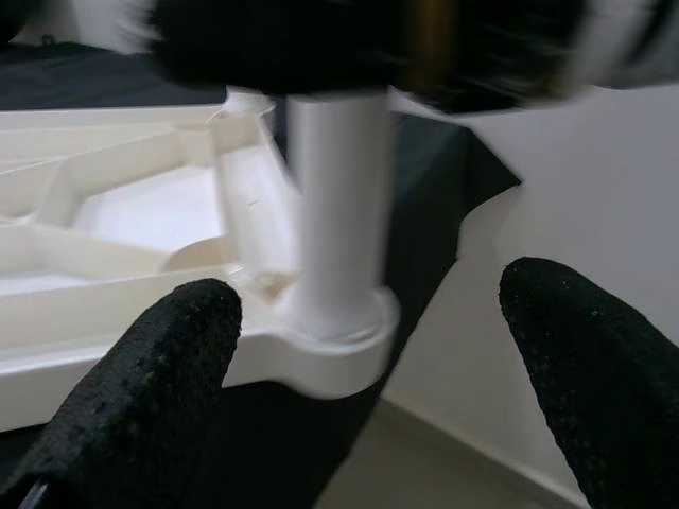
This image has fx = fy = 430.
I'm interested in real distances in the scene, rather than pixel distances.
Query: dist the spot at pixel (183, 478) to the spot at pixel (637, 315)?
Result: About 8.0cm
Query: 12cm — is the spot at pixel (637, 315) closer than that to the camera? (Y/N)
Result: Y
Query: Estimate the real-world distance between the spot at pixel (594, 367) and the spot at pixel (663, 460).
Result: About 1.5cm
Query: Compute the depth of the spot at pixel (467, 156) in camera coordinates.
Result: About 49.9cm
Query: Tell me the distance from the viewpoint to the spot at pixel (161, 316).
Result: About 7.7cm
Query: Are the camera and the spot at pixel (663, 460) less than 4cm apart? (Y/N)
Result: N
